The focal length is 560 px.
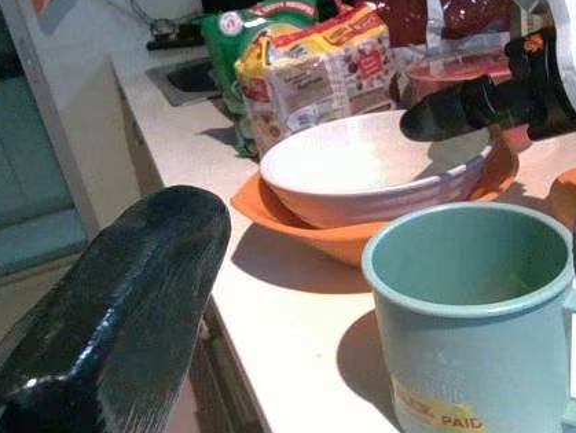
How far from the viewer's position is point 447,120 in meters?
0.331

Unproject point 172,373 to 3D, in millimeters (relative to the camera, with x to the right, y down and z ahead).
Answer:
(-16, 22, 83)

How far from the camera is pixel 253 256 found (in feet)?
1.417

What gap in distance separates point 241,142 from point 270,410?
398 mm

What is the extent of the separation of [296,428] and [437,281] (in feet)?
0.316

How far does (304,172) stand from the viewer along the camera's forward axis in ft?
1.396

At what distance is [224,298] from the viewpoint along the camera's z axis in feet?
1.280

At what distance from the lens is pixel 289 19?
0.593 meters

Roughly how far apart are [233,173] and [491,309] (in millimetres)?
435

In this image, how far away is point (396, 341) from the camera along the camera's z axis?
224mm

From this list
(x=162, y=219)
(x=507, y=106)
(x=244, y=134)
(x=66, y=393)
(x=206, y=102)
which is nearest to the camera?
(x=66, y=393)

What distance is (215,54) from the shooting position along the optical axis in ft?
1.968

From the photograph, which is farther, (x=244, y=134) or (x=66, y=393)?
(x=244, y=134)

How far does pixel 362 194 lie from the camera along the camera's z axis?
0.319 m

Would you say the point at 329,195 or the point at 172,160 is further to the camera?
the point at 172,160

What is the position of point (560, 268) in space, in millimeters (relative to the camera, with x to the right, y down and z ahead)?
(109, 21, 215)

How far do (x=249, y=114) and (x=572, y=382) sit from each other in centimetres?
40.4

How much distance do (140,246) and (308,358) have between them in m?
0.251

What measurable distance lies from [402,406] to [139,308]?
0.649 feet

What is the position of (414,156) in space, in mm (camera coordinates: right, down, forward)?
(100, -47, 430)

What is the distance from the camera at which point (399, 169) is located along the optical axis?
17.09 inches

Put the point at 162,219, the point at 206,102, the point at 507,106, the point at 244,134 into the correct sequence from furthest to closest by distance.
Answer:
the point at 206,102, the point at 244,134, the point at 507,106, the point at 162,219

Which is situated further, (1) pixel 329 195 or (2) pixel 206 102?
(2) pixel 206 102
